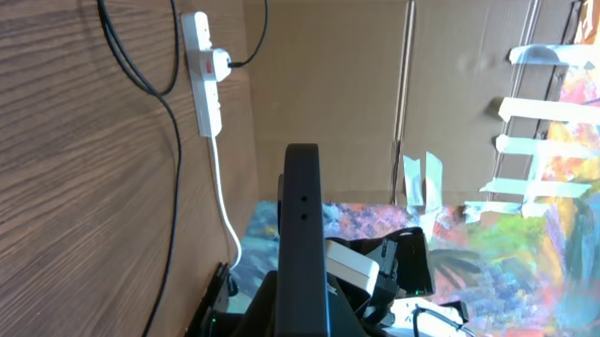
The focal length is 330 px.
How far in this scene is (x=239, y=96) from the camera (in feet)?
2.784

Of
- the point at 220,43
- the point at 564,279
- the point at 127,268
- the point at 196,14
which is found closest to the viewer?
the point at 127,268

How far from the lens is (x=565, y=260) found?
1.096 meters

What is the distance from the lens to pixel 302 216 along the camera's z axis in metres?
0.089

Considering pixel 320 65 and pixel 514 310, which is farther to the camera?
pixel 514 310

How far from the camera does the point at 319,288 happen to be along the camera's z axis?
0.073m

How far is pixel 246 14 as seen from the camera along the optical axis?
88.3 cm

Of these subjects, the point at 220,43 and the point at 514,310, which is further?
the point at 514,310

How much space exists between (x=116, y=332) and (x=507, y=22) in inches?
40.72

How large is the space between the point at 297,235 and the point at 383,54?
899 millimetres

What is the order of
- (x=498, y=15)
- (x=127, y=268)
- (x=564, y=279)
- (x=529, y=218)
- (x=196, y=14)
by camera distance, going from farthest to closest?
(x=564, y=279), (x=529, y=218), (x=498, y=15), (x=196, y=14), (x=127, y=268)

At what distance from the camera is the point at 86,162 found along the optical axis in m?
0.321

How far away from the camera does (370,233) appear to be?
111.6cm

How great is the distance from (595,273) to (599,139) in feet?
1.680

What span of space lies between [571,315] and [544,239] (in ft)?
1.245

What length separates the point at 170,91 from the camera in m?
0.481

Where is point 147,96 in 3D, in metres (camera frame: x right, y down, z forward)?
(-0.197, -0.094, 0.429)

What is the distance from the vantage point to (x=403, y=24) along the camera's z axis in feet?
2.807

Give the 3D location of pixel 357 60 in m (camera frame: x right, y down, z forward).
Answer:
(0.157, -0.298, 0.902)

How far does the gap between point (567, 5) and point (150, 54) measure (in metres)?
0.972

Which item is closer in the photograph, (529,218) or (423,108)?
(423,108)

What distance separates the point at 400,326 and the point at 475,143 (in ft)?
2.427

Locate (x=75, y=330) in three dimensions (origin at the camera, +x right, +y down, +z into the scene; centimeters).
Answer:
(-21.1, 15.2, 30.8)
